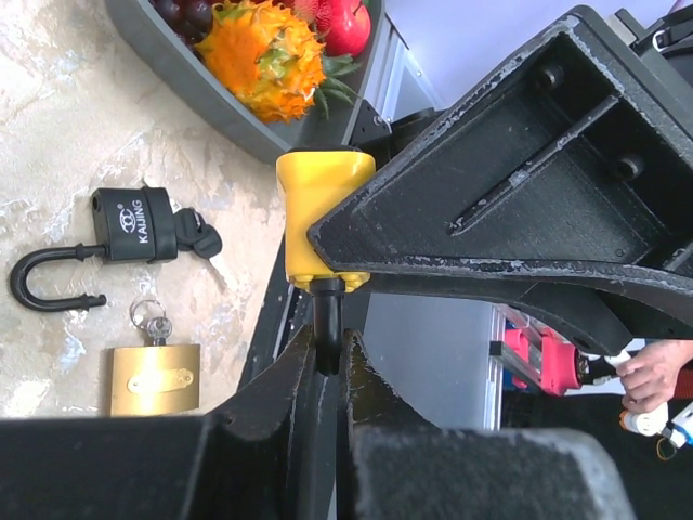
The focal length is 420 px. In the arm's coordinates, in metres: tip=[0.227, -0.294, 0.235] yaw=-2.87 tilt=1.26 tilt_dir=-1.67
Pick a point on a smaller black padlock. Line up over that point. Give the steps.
Smaller black padlock: pixel (133, 219)
Spot straight below the gripper: (91, 349)
Error right in the picture: about 0.005 m
Error up in the picture: about 0.089 m
Picture right, in the arm's axes = (cos(yaw), sin(yaw)) = (cos(-2.87), sin(-2.87)) = (-0.963, -0.268)
Picture up, in the arm's axes = (-sin(yaw), cos(yaw)) = (0.268, -0.963)
Move = error right * picture right + error up * picture up = 0.005 * (-0.963, -0.268) + 0.089 * (0.268, -0.963) = (0.019, -0.087) m
New position = tip + move = (0.227, -0.294) + (0.019, -0.087) = (0.246, -0.381) m
Distance to move = sqrt(0.019^2 + (-0.087)^2) = 0.089 m
Lined up before moving (within 0.02 m)? 0.089 >= 0.02, so no
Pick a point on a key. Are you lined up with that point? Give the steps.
Key: pixel (159, 327)
Spot straight below the gripper: (91, 349)
Error right in the picture: about 0.043 m
Error up in the picture: about 0.018 m
Picture right, in the arm's axes = (cos(yaw), sin(yaw)) = (cos(-2.87), sin(-2.87)) = (-0.963, -0.268)
Picture up, in the arm's axes = (-sin(yaw), cos(yaw)) = (0.268, -0.963)
Move = error right * picture right + error up * picture up = 0.043 * (-0.963, -0.268) + 0.018 * (0.268, -0.963) = (-0.037, -0.029) m
New position = tip + move = (0.227, -0.294) + (-0.037, -0.029) = (0.190, -0.323) m
Distance to move = sqrt((-0.037)^2 + (-0.029)^2) = 0.047 m
Lined up (within 0.02 m)? 0.047 >= 0.02, so no
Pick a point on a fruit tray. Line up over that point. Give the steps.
Fruit tray: pixel (141, 26)
Spot straight below the gripper: (91, 349)
Error right in the picture: about -0.017 m, after correcting for the viewing angle (in raw pixels, the point is right of the landing spot)
Error up in the picture: about 0.227 m
Picture right, in the arm's axes = (cos(yaw), sin(yaw)) = (cos(-2.87), sin(-2.87)) = (-0.963, -0.268)
Picture up, in the arm's axes = (-sin(yaw), cos(yaw)) = (0.268, -0.963)
Move = error right * picture right + error up * picture up = -0.017 * (-0.963, -0.268) + 0.227 * (0.268, -0.963) = (0.077, -0.214) m
New position = tip + move = (0.227, -0.294) + (0.077, -0.214) = (0.304, -0.508) m
Distance to move = sqrt(0.077^2 + (-0.214)^2) = 0.227 m
Lined up before moving (within 0.02 m)? 0.227 >= 0.02, so no
